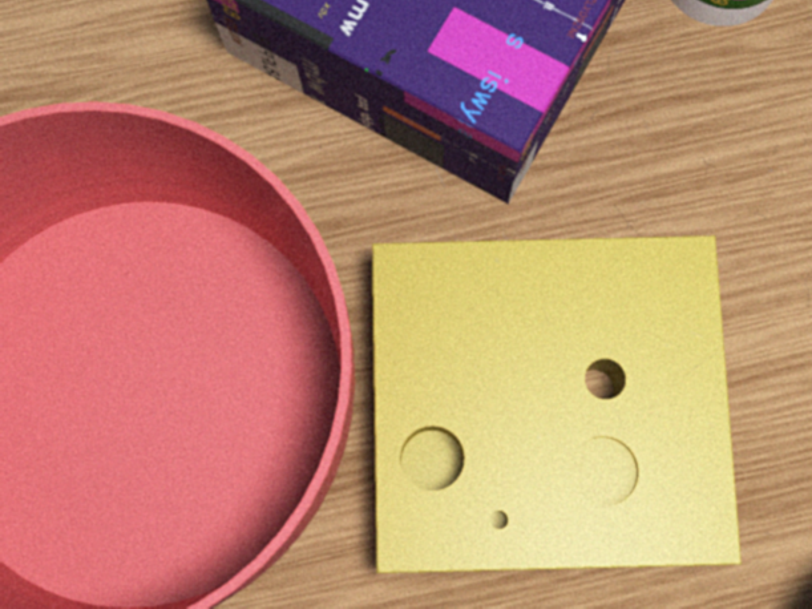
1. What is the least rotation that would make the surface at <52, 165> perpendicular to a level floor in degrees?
4
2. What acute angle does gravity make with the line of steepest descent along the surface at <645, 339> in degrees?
90
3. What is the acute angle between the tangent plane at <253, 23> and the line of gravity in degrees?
0
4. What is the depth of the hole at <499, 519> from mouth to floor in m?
0.01
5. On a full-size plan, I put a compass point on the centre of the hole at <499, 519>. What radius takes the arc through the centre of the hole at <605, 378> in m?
0.06
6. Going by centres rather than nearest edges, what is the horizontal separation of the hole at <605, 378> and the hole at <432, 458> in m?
0.07
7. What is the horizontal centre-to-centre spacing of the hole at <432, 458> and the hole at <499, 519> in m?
0.03
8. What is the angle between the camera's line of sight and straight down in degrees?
12
